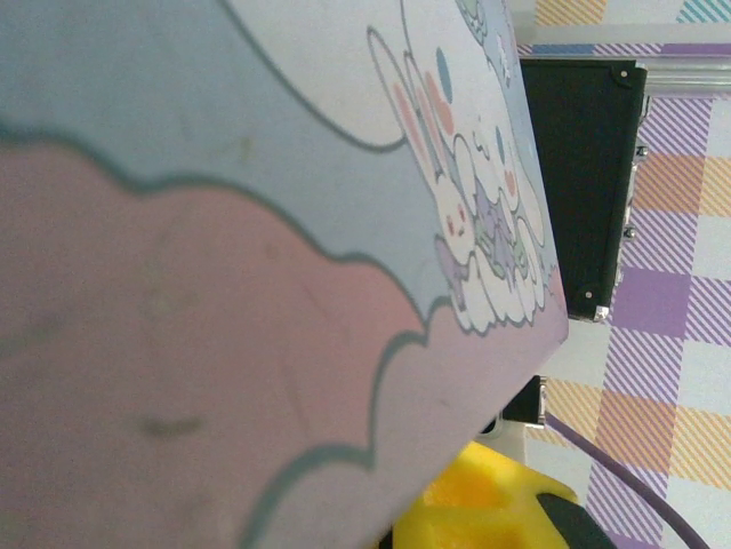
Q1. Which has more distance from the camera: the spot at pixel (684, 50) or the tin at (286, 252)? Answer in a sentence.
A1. Between the tin at (286, 252) and the spot at pixel (684, 50), the one lying at greater depth is the spot at pixel (684, 50).

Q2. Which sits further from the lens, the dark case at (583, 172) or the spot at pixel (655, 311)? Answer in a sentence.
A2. Given the spot at pixel (655, 311) and the dark case at (583, 172), the farther one from the lens is the spot at pixel (655, 311).

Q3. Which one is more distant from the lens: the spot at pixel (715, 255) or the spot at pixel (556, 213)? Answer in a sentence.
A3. Between the spot at pixel (556, 213) and the spot at pixel (715, 255), the one that lies farther from the camera is the spot at pixel (715, 255).

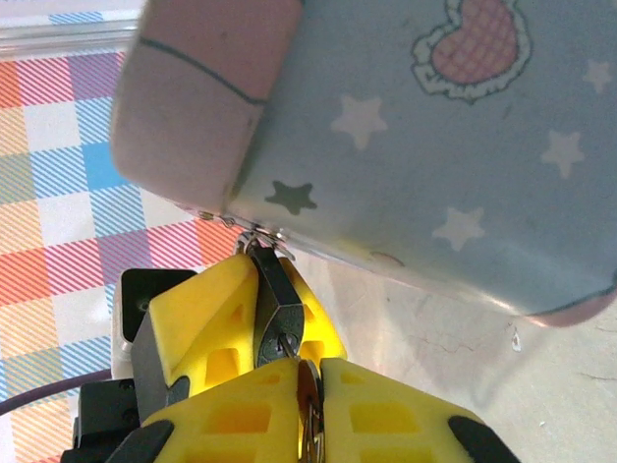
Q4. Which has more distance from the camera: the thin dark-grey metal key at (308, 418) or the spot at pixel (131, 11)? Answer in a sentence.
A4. Between the spot at pixel (131, 11) and the thin dark-grey metal key at (308, 418), the one lying at greater depth is the spot at pixel (131, 11).

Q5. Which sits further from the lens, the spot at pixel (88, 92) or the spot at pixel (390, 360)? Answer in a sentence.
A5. Given the spot at pixel (390, 360) and the spot at pixel (88, 92), the farther one from the lens is the spot at pixel (88, 92).

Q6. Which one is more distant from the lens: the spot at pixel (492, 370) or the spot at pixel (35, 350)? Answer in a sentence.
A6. Between the spot at pixel (35, 350) and the spot at pixel (492, 370), the one that lies farther from the camera is the spot at pixel (35, 350).

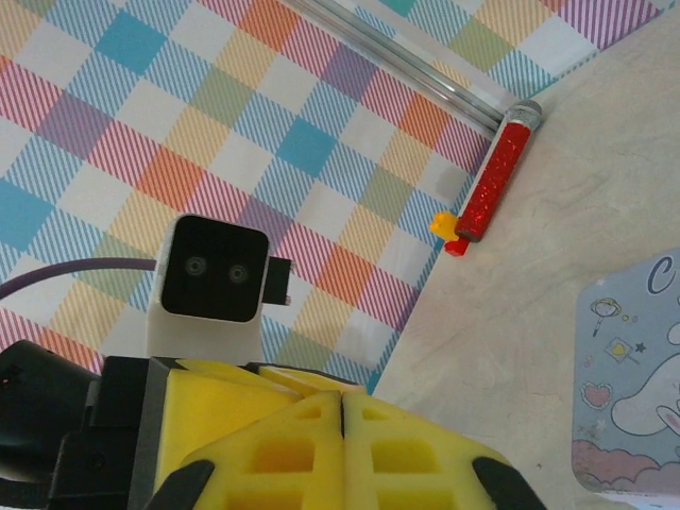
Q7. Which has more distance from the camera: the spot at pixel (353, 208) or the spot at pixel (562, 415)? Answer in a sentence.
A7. Between the spot at pixel (562, 415) and the spot at pixel (353, 208), the one lying at greater depth is the spot at pixel (353, 208).

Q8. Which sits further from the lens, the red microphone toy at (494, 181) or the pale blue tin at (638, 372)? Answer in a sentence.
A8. Given the pale blue tin at (638, 372) and the red microphone toy at (494, 181), the farther one from the lens is the red microphone toy.

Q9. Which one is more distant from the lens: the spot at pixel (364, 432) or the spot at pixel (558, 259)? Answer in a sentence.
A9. Between the spot at pixel (558, 259) and the spot at pixel (364, 432), the one that lies farther from the camera is the spot at pixel (558, 259).

